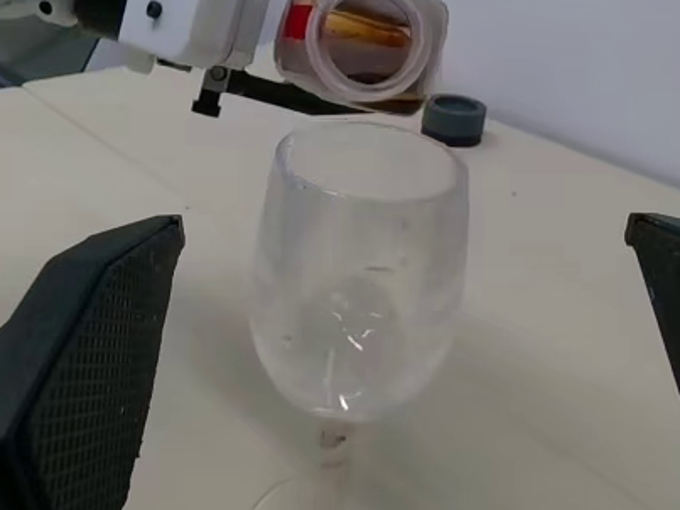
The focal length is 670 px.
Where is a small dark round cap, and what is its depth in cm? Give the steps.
Position in the image: (454, 119)
Opposite edges: (422, 120), (485, 120)
Size in pixels = 485 - 422 = 63 px
Real size ~ 6.1 cm
Distance from the camera = focal length * real size / size in pixels = 670 * 6.1 / 63 = 64.9 cm
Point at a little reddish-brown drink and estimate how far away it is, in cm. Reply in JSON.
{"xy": [365, 29], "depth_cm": 21.1}
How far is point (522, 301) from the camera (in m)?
0.429
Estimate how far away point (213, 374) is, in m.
0.343
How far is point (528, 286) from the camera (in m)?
0.446
